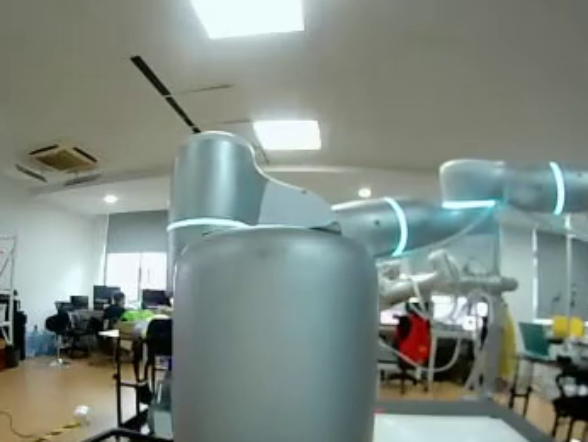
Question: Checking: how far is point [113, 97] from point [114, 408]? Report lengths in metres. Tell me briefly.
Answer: Looks like 2.70 m.

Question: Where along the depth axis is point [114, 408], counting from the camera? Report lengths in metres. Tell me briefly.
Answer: Maybe 2.53 m.

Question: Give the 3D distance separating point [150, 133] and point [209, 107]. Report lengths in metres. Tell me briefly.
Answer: Estimated: 0.79 m.

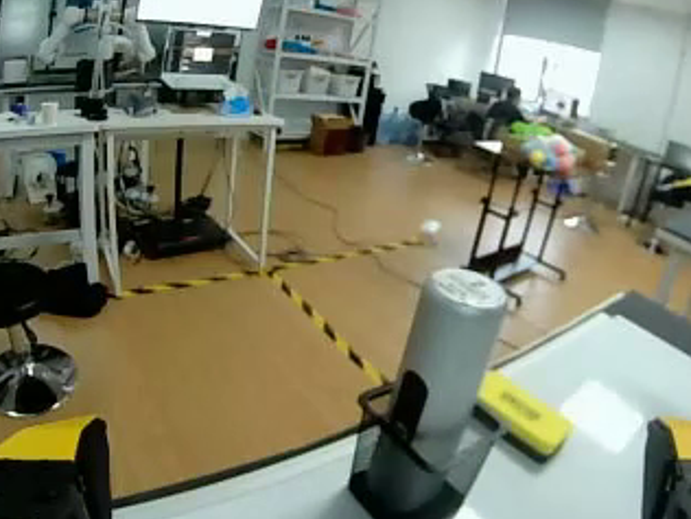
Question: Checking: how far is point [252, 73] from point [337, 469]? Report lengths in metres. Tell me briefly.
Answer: Looks like 4.79 m.

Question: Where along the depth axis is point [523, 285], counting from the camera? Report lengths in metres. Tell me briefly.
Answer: Maybe 2.59 m.

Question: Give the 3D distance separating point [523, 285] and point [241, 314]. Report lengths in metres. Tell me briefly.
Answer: Estimated: 1.64 m.

